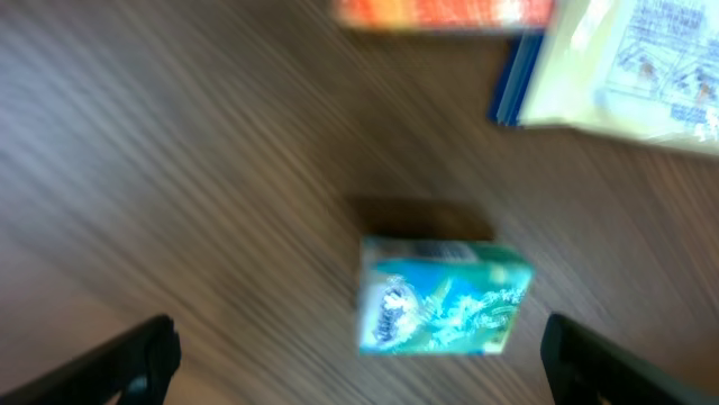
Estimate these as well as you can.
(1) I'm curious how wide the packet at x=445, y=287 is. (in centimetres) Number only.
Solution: 7.0
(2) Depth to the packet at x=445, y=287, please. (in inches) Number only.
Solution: 6.0
